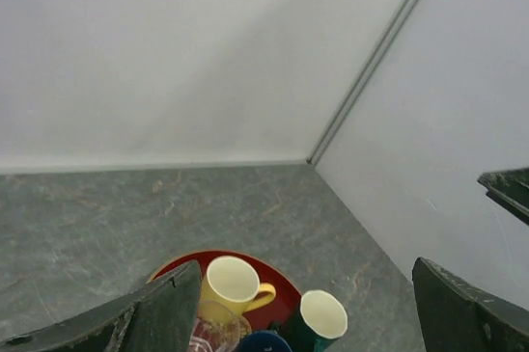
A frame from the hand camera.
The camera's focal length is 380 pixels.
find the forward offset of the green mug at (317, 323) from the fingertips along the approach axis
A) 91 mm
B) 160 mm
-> B)
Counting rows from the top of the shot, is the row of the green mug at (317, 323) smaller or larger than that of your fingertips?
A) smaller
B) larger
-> B)
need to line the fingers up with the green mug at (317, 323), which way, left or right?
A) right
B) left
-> A)
